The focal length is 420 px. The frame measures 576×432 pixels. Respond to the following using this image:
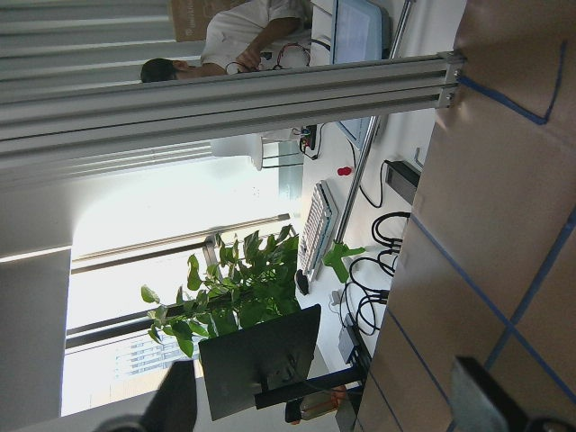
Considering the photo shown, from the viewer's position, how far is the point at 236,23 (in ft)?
4.659

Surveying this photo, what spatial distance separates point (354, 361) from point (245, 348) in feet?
1.215

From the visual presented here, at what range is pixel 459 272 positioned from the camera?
0.609 metres

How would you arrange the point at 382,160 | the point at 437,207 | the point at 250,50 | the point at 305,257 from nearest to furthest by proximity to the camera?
the point at 437,207
the point at 382,160
the point at 250,50
the point at 305,257

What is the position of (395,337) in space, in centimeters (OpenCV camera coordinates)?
(21.2, 24.4, 84.2)

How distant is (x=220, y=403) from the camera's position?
121.4 centimetres

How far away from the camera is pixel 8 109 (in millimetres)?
387

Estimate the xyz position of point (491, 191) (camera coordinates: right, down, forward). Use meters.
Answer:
(0.250, -0.031, 0.518)

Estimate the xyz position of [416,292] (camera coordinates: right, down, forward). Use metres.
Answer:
(0.221, 0.133, 0.734)

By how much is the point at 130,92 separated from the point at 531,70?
0.409 m

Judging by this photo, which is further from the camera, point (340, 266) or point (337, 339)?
point (337, 339)

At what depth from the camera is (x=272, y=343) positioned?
3.544 feet

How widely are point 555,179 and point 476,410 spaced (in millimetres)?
387

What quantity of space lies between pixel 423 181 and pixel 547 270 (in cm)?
23.3

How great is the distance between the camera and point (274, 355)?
112.4 cm

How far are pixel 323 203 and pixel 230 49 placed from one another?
2.152 ft

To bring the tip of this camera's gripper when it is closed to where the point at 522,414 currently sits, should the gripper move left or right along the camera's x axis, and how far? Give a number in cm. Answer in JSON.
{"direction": "right", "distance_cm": 5.1}

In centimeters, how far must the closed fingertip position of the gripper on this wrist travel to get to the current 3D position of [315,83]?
36.7

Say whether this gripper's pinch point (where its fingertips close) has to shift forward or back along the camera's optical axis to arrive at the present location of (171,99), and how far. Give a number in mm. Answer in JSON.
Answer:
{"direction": "forward", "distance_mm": 261}

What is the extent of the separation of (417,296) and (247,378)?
61.9 centimetres

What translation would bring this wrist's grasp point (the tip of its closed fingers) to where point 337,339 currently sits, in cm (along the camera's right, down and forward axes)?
(14.8, 35.3, 123.1)

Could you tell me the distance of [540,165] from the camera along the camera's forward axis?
44.5 centimetres

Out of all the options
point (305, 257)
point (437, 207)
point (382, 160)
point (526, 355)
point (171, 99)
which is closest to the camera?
point (171, 99)

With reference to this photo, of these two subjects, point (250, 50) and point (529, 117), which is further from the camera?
point (250, 50)

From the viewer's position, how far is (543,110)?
0.429 m

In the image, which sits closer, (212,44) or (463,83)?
(463,83)

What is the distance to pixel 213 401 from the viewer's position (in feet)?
3.930
